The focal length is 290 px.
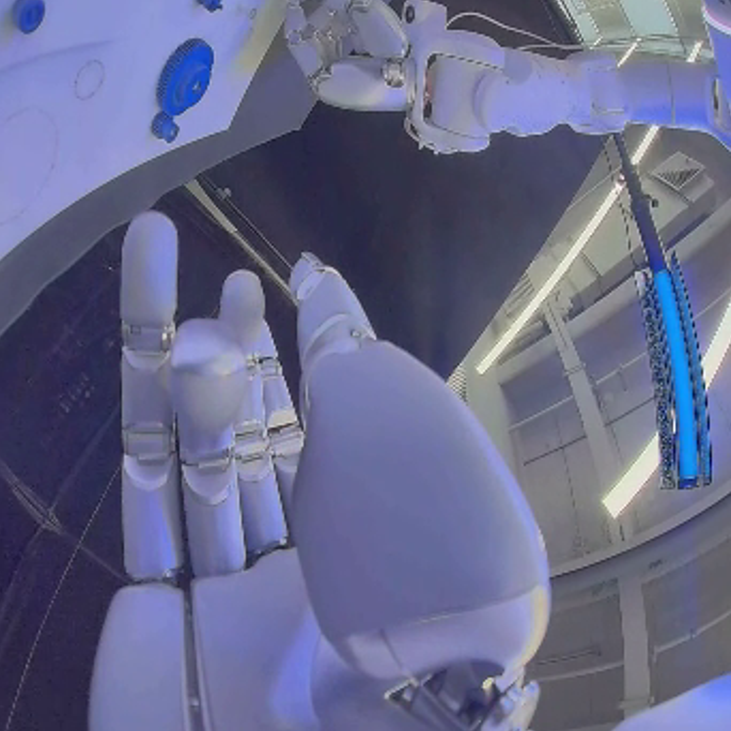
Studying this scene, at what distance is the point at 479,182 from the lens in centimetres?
112.4

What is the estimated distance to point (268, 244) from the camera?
1036mm

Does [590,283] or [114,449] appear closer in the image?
[114,449]

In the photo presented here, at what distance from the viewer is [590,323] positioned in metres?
2.623

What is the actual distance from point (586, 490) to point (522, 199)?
6.873 feet

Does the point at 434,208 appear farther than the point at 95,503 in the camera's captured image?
Yes

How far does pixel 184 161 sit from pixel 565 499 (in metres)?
2.991

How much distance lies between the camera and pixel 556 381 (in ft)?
8.618

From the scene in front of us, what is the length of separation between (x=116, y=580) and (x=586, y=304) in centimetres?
396.6

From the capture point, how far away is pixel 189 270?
70.8 centimetres

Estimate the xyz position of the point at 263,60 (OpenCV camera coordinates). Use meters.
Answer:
(-0.125, -0.321, 0.281)

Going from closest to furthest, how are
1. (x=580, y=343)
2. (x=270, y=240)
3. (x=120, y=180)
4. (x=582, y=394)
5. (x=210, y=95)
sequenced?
(x=120, y=180) → (x=210, y=95) → (x=270, y=240) → (x=582, y=394) → (x=580, y=343)

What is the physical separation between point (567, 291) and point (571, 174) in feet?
6.998

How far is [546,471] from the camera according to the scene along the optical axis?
241.7 cm

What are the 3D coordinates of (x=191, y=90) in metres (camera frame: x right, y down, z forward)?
(-0.146, -0.194, 0.178)

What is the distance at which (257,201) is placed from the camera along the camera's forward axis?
3.305ft

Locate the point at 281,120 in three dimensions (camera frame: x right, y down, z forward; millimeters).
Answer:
(-173, -423, 518)

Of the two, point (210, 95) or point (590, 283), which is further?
point (590, 283)

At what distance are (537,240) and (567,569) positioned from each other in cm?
160.6

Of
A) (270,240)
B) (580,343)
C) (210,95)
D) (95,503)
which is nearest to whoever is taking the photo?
(210,95)

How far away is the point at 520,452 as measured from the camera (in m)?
2.693

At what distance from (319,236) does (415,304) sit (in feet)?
1.748

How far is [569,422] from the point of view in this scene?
241.7 centimetres
